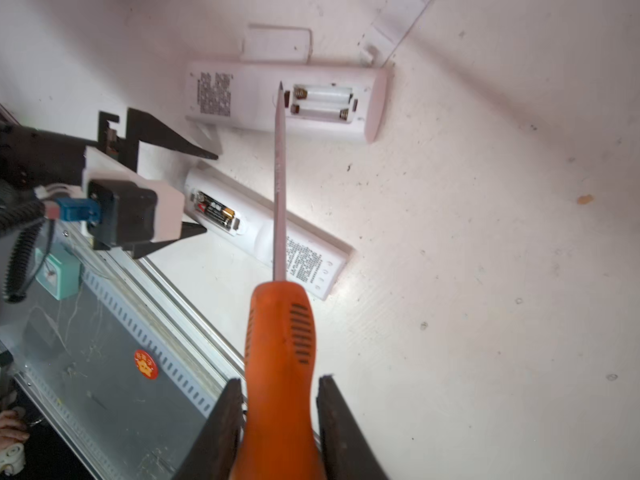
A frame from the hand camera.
**The spot at 569,73 or the orange-handled screwdriver at 282,329, farther from camera?**
spot at 569,73

**Checking: how far is the spot at 87,362 from my camera right now? [cm] Number only.**
42.5

**camera to the spot at 112,41 distance pls
[cm] Number only.**
26.2

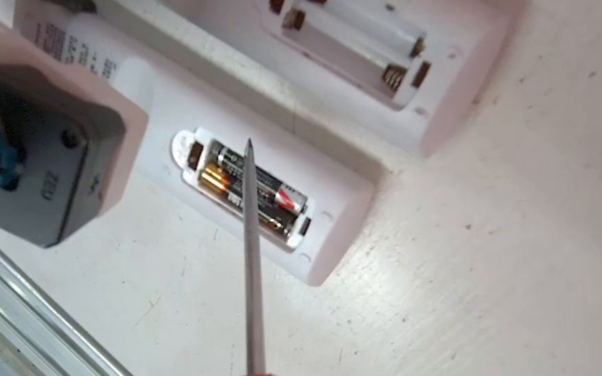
**The spot at 272,281 or the spot at 381,96, farther from camera?**
spot at 272,281

**Checking: how far is the spot at 596,19 from my camera right now? [cm] Number only.**
16.2

**camera to the spot at 107,261 distance pls
[cm] Number only.**
26.0

